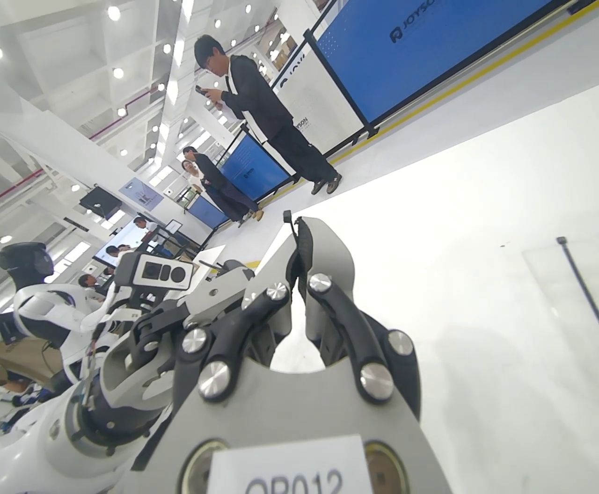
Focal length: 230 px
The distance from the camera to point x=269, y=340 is 3.3 in.
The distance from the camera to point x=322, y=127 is 97.9 in.
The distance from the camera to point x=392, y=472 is 1.8 in.
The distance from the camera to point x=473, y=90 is 58.7 in.
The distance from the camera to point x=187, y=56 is 154.4 in.
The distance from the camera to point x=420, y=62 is 68.6 in.
